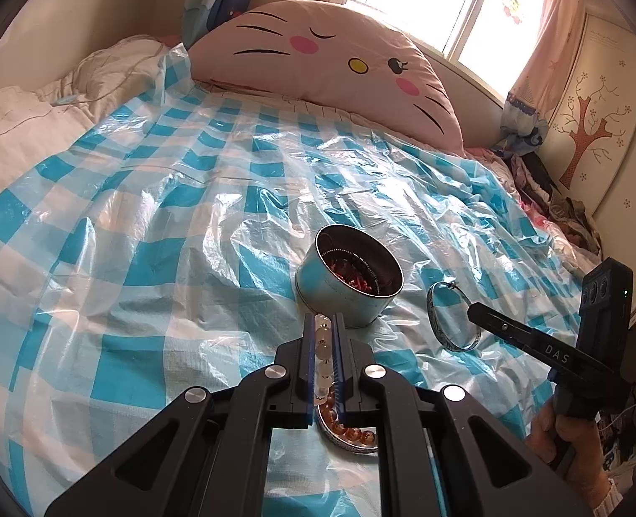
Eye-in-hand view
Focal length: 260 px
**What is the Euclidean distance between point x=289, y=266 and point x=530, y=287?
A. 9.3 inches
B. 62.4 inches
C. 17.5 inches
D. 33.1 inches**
C

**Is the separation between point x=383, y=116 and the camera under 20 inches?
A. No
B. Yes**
A

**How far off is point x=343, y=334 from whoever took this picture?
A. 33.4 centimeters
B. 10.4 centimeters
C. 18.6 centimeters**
B

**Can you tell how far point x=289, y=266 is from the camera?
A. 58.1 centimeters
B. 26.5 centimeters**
B

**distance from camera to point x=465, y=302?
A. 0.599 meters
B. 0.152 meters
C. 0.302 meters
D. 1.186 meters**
C

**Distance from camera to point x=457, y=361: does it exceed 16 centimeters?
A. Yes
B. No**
A

